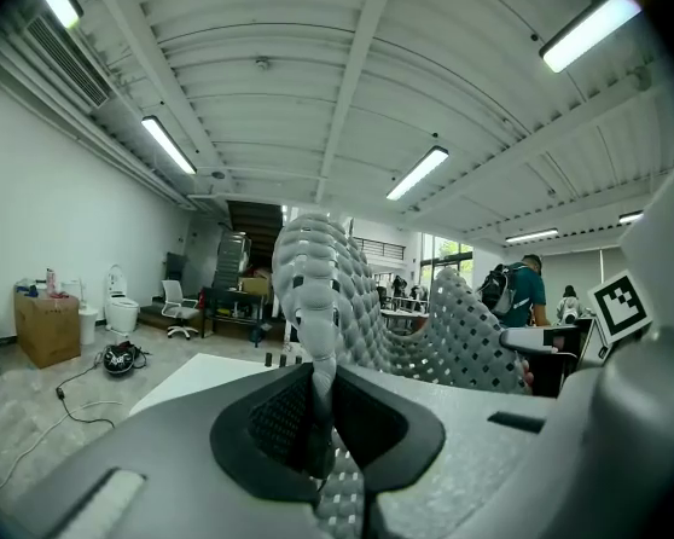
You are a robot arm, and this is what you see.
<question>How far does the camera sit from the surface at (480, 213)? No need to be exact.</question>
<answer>Roughly 3.1 metres</answer>
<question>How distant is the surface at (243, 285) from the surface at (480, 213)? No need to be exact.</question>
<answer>Roughly 4.7 metres</answer>
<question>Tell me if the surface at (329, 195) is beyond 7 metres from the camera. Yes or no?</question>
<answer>No</answer>
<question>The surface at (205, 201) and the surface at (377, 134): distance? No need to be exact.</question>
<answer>Roughly 3.7 metres</answer>
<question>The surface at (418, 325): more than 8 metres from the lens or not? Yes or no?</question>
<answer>No</answer>
